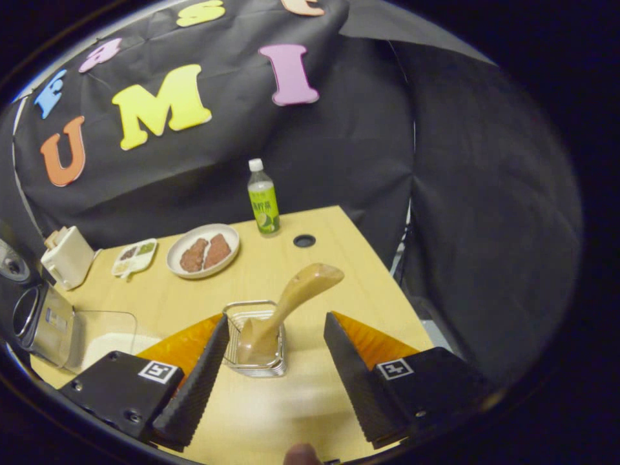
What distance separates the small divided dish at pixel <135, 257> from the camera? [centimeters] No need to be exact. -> 46 centimeters.
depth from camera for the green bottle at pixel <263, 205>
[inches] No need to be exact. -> 19 inches.
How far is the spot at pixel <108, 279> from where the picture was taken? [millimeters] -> 381 millimeters.
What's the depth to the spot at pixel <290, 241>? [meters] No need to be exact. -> 0.51 meters.
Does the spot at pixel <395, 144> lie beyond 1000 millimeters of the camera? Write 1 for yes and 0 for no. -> 0
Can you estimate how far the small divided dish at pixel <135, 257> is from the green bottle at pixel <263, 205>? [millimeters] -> 444 millimeters.
